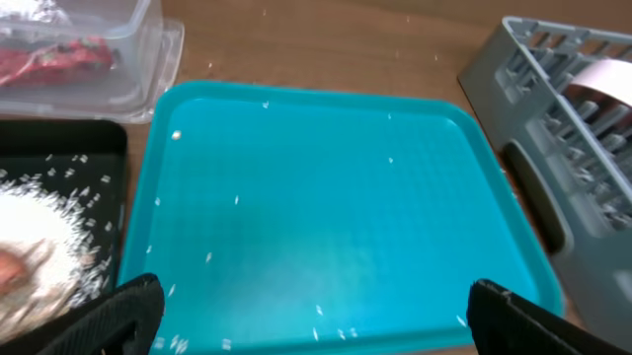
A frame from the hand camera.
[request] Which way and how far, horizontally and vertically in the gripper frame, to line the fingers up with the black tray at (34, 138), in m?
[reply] 0.257 meters to the left, 0.022 meters down
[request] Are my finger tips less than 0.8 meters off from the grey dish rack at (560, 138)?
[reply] Yes
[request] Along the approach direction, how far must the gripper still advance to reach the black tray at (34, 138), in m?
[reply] ~0.203 meters
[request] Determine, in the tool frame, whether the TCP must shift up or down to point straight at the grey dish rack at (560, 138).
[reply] Down
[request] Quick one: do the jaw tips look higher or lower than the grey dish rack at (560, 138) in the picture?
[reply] Lower
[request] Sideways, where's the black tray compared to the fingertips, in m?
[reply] 0.257 meters to the left
